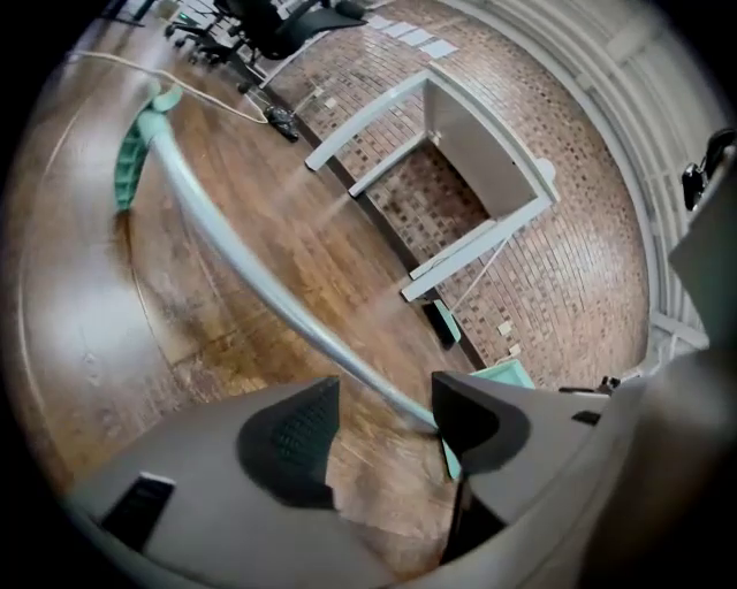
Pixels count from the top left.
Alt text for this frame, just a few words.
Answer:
Gripper and long pole above wooden floor
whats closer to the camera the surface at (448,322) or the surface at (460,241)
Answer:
surface at (448,322)
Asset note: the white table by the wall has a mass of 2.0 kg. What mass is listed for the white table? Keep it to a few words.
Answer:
2.0 kg
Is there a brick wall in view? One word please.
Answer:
Yes
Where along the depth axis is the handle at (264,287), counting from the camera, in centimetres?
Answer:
16.3
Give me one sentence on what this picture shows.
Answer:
A fisheye wrist-camera view of a two-fingered gripper near a long pale pole with a green end, over a wooden floor with a white table against a brick wall and office chairs in the background.
